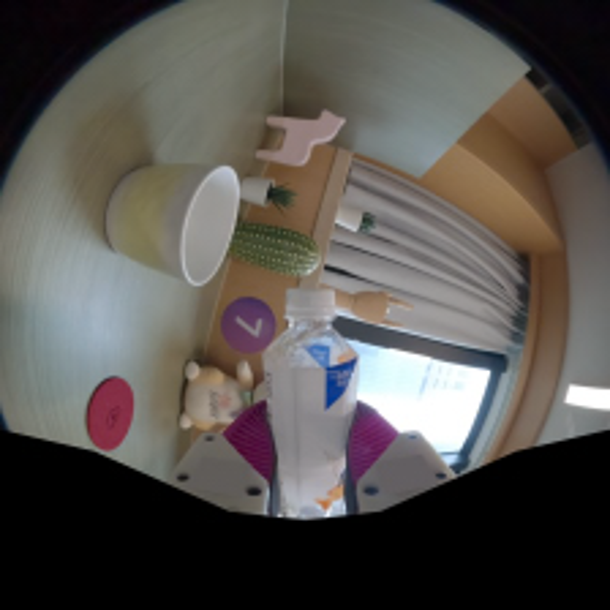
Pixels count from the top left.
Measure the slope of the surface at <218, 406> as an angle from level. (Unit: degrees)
74

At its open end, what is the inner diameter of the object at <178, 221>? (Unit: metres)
0.086

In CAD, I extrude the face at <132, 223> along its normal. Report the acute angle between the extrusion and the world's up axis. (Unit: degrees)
84

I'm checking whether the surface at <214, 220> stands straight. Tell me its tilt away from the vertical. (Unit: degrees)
25

